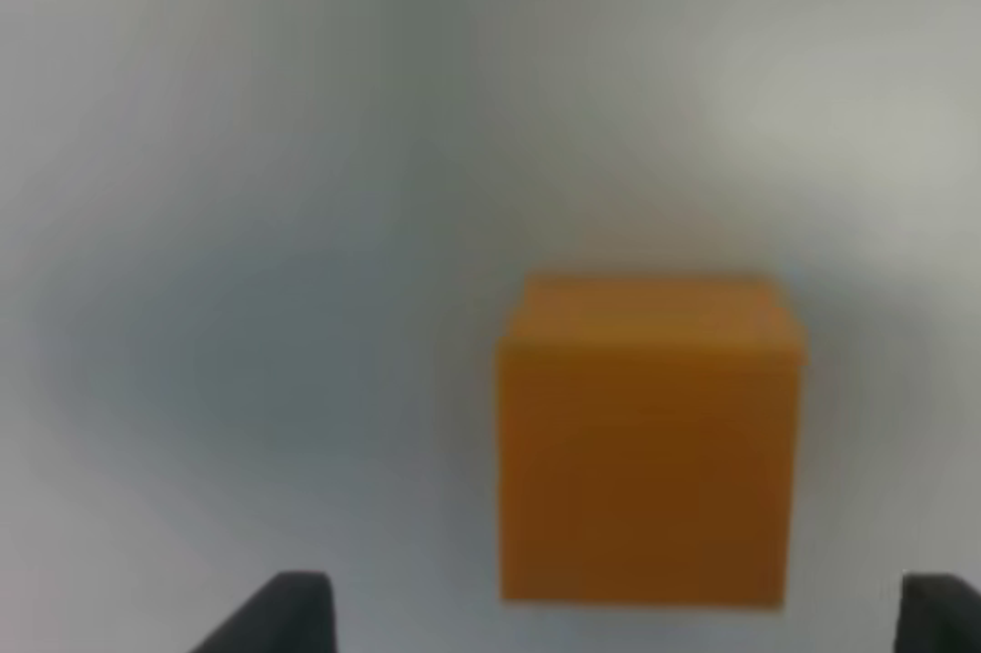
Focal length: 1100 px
### will need to grip the orange block @ <648, 390>, how wide is it
In mm, please. Roughly is fine. Leave out the unit.
38

### Please report the distance between the lens and the orange block @ <648, 390>. In mm, please. Roughly is fine. Leave out the unit.
139

